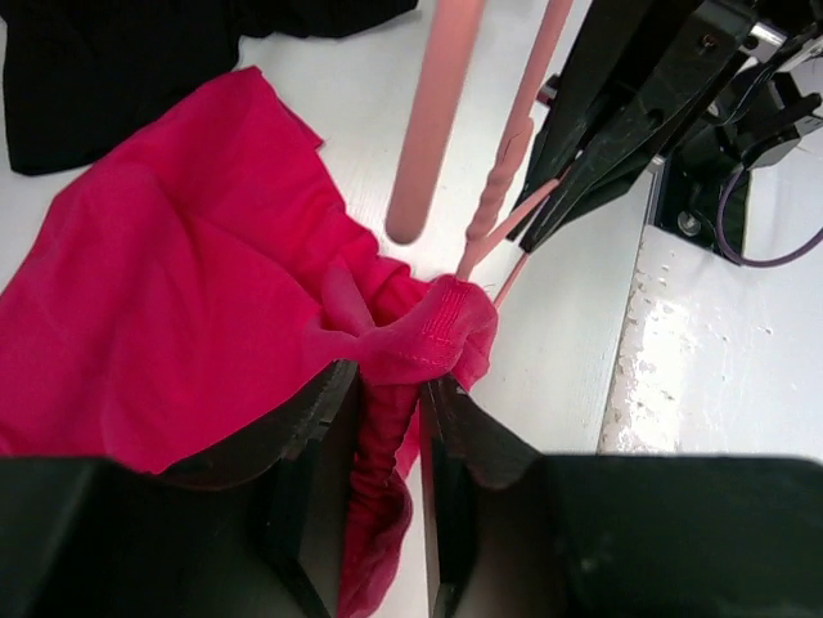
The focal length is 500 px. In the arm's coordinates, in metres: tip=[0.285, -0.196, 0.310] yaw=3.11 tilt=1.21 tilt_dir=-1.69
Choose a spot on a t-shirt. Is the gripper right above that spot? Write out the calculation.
T-shirt: pixel (193, 296)
Where the gripper would land: (387, 374)
Offset right in the picture ≈ -0.113 m
Offset up in the picture ≈ 0.111 m
Picture right, in the arm's axes = (cos(yaw), sin(yaw)) = (cos(3.11), sin(3.11)) = (-1.000, 0.032)
Picture up, in the arm's axes = (-sin(yaw), cos(yaw)) = (-0.032, -1.000)
Move = offset right × picture right + offset up × picture up = -0.113 × (-1.000, 0.032) + 0.111 × (-0.032, -1.000) = (0.109, -0.115) m
New position = tip + move = (0.285, -0.196) + (0.109, -0.115) = (0.394, -0.311) m
Distance to move = √(0.109² + (-0.115)²) = 0.158 m
Lined up (within 0.02 m)? 0.158 ≥ 0.02, so no
